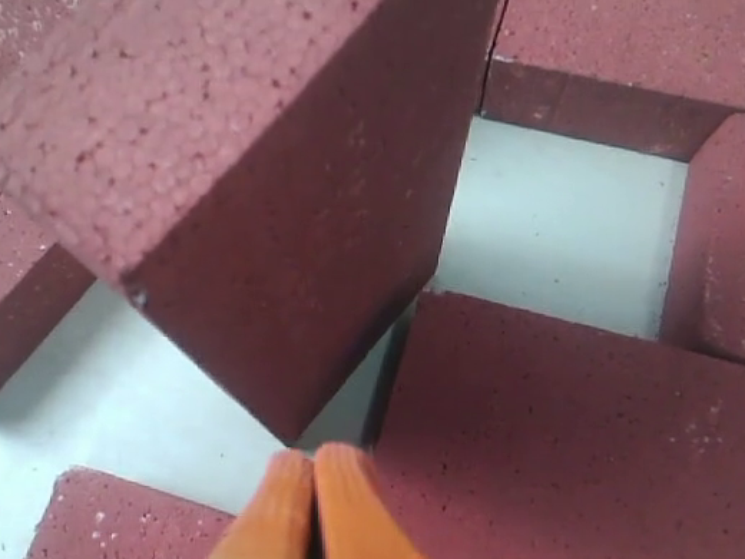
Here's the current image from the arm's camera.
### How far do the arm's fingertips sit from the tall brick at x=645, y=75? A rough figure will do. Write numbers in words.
Twelve inches.

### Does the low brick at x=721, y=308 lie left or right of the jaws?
Right.

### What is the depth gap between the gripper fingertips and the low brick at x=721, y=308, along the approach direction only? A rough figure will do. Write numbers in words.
Seven inches.

